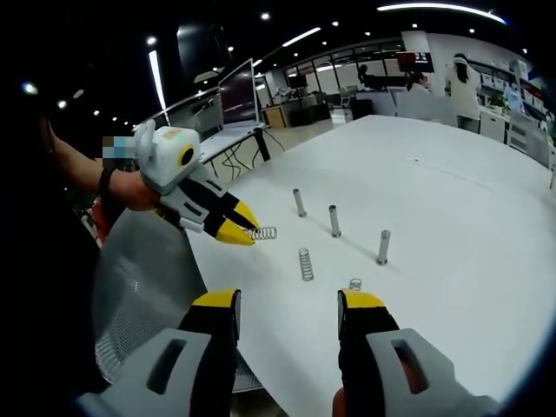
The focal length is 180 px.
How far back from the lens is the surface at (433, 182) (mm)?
Depth: 325 millimeters.

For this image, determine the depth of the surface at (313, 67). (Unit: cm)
Close to 437.9 centimeters.

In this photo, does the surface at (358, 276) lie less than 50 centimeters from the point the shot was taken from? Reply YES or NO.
YES

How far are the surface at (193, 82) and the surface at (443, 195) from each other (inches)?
Around 247.3 inches.

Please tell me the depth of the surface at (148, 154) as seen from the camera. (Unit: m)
Roughly 0.147 meters.

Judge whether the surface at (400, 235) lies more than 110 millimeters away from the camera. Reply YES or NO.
YES

